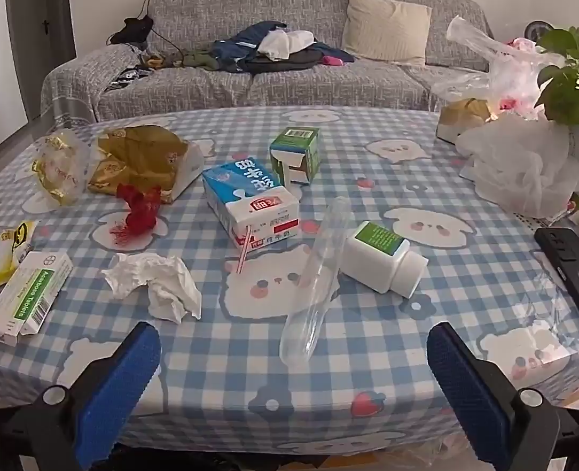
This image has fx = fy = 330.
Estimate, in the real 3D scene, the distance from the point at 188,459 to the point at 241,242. Approximately 290 mm.
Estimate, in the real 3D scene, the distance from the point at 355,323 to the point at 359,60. Approximately 1455 mm.
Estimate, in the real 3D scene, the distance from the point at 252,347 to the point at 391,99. Approximately 1123 mm.
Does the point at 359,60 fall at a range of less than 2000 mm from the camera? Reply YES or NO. YES.
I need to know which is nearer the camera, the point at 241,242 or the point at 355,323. The point at 355,323.
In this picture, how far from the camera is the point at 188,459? Approximately 333 mm.
